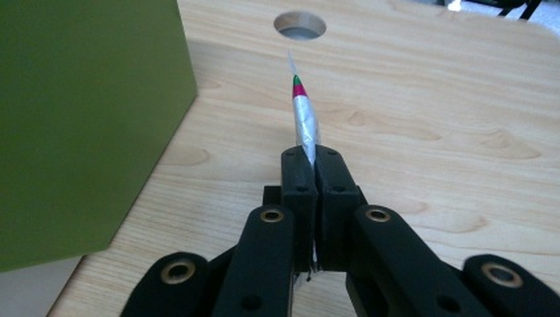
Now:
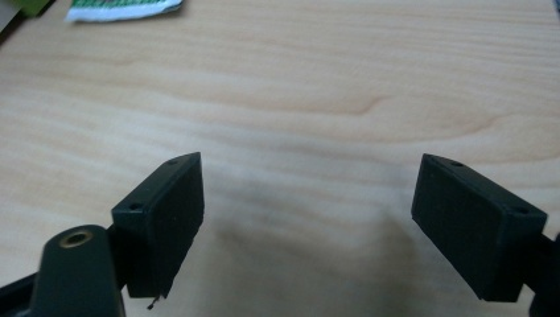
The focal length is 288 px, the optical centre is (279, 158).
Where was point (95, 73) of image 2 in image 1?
out of view
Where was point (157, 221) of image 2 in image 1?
on the gripper
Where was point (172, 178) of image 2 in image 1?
on the gripper
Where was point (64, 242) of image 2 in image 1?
on the gripper
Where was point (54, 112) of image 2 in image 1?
out of view
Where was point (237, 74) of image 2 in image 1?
out of view
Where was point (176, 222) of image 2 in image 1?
on the gripper
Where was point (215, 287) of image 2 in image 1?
out of view
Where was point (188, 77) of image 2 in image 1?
out of view
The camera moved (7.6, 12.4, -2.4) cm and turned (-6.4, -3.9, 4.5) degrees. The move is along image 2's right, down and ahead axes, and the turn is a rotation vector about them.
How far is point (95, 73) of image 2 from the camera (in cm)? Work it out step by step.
In image 1: out of view, so can't triangulate
Depth by eye ~ 15.7 cm
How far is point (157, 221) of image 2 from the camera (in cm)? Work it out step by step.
In image 1: it moves with the camera, so can't triangulate
Depth by eye ~ 6.7 cm
